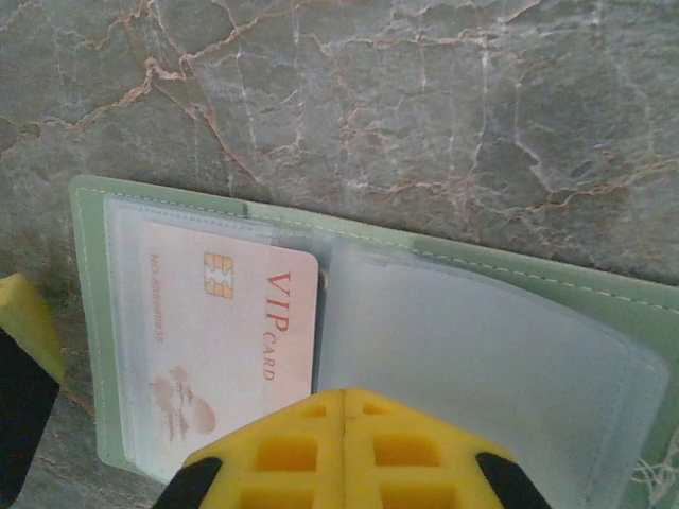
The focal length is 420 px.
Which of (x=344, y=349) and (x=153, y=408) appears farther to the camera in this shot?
(x=153, y=408)

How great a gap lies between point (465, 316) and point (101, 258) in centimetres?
11.6

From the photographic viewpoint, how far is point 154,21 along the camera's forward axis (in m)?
0.109

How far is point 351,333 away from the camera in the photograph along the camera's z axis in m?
0.101

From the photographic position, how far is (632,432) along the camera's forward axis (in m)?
0.084

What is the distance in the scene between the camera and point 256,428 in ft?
0.238

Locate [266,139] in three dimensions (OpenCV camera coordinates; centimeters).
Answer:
(-1.9, -2.8, 10.3)

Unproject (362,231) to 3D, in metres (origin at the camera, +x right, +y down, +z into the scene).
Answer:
(0.004, -0.005, 0.098)

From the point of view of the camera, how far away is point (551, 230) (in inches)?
3.23

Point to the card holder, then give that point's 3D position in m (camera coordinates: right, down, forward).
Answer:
(552,284), at (0.042, 0.007, 0.084)

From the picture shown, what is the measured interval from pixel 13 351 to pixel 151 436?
2.02 inches

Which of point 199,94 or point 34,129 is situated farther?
point 34,129

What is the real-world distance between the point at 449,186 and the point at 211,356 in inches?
3.25

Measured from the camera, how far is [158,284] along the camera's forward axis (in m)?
0.124

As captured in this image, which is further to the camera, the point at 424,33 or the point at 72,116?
the point at 72,116

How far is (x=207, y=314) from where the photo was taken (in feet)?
0.387

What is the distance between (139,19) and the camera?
11.1 cm

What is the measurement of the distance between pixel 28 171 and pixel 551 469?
0.597ft
